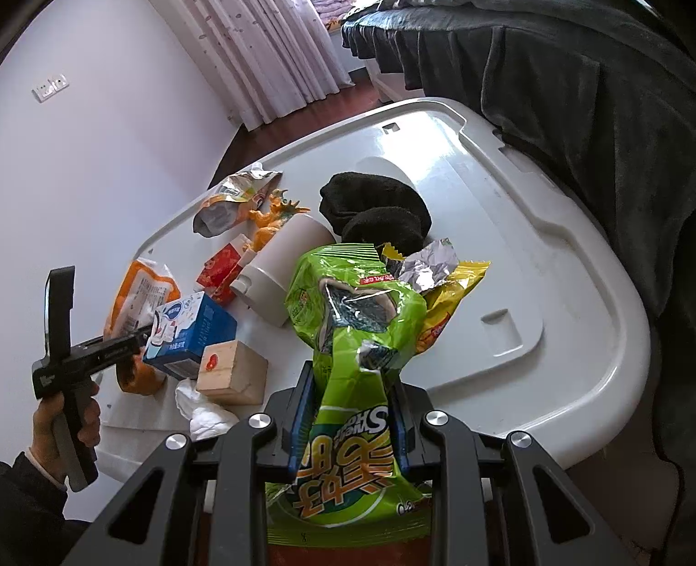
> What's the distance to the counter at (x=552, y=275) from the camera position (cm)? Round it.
15 cm
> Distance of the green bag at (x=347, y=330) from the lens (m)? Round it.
0.09 m
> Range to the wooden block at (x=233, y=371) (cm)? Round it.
16 cm
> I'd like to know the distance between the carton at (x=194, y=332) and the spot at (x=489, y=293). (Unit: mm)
198 mm
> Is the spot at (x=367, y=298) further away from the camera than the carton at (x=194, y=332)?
nope
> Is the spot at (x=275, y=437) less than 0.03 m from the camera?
nope
